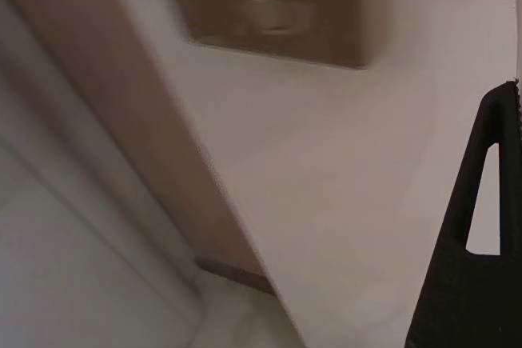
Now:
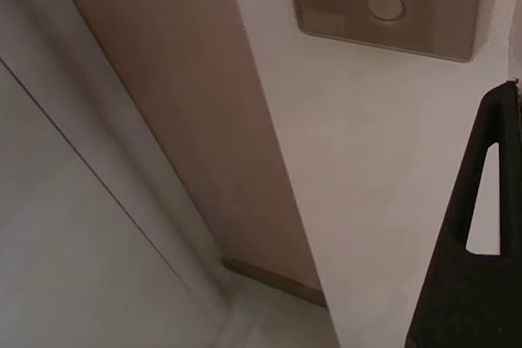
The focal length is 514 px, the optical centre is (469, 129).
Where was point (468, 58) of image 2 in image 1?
[363, 65]
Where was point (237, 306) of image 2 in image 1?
[211, 306]
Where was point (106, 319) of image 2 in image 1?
[69, 326]
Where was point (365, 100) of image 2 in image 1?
[277, 105]
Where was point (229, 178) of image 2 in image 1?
[192, 179]
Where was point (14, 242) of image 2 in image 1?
out of view
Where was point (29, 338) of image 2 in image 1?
out of view
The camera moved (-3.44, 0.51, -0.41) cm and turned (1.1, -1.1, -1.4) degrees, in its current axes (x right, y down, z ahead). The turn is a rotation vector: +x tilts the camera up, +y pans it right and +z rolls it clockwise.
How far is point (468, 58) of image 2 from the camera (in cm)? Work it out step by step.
Match in image 1: (363, 65)
Lens distortion: small
Corrected for the turn = (363, 65) rotated by (-1.1, 1.1, 1.4) degrees = (375, 73)
Shift in x = 375 - 468 = -93 px
Pixels from centre = 375 - 469 = -94 px
Depth = (focal length * move right - pixels from centre * move ahead) / shift = (514 * (-3.44) - (-94) * (-0.41)) / (-93) = (-1768.16 - 38.54) / (-93) = -1806.7 / (-93) = 19.4 cm
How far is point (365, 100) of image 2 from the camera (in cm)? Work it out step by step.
Match in image 1: (277, 105)
Lens distortion: small
Corrected for the turn = (277, 105) rotated by (-1.1, 1.1, 1.4) degrees = (289, 110)
Shift in x = 289 - 365 = -76 px
Pixels from centre = 289 - 469 = -180 px
Depth = (focal length * move right - pixels from centre * move ahead) / shift = (514 * (-3.44) - (-180) * (-0.41)) / (-76) = (-1768.16 - 73.8) / (-76) = -1841.96 / (-76) = 24.2 cm
